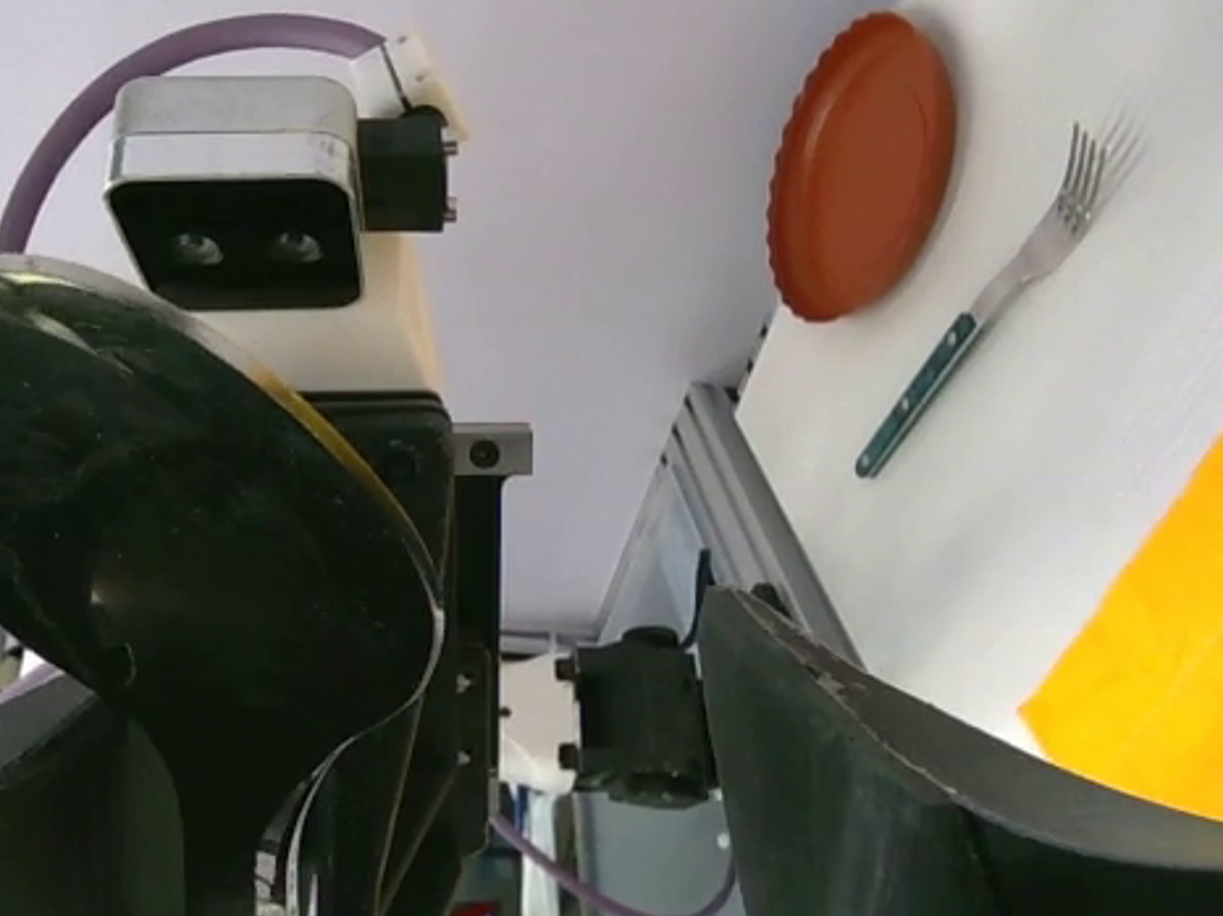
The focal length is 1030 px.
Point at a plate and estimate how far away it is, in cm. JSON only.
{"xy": [859, 179], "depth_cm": 58.9}
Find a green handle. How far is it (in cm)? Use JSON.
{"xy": [959, 337], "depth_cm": 48.6}
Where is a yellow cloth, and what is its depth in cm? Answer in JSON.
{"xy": [1174, 704], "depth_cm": 35.8}
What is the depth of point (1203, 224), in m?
0.365
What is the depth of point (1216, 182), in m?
0.361
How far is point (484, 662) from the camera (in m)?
0.213
